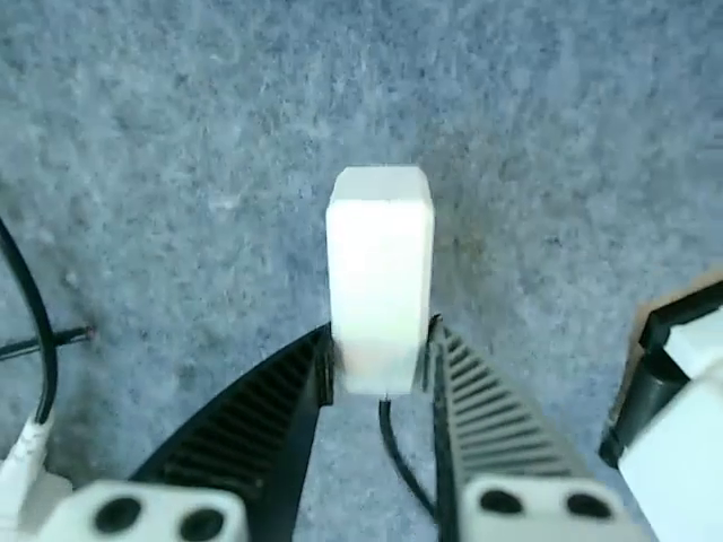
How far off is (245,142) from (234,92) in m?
0.013

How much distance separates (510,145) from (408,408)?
3.79 inches

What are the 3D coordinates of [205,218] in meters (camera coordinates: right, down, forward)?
(-0.043, -0.015, 0.141)

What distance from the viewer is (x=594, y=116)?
13.3 cm

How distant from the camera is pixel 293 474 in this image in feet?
0.327

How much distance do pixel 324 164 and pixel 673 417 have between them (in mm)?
121

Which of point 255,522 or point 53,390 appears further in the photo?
point 53,390

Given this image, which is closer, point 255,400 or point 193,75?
point 255,400

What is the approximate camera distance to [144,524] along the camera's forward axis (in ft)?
0.231

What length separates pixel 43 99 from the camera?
0.123 meters

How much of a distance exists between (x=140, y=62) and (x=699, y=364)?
0.573ft

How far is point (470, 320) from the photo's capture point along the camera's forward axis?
0.534ft

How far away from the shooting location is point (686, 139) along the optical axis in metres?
0.137

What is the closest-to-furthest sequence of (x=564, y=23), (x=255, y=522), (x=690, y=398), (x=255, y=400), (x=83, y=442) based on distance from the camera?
(x=255, y=522) → (x=255, y=400) → (x=564, y=23) → (x=690, y=398) → (x=83, y=442)

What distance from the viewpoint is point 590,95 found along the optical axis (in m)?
0.130

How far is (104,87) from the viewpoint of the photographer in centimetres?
12.2

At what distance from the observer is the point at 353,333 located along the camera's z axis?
124 mm

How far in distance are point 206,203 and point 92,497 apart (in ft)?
0.271

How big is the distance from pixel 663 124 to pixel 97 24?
0.142 metres

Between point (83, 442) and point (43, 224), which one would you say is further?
point (83, 442)

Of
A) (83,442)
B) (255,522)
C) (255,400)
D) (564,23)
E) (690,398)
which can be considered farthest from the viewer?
(83,442)

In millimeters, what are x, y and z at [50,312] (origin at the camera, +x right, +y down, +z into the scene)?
(-92, 12, 152)

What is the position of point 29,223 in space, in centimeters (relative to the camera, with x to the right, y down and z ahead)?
(-8.9, -1.3, 13.8)
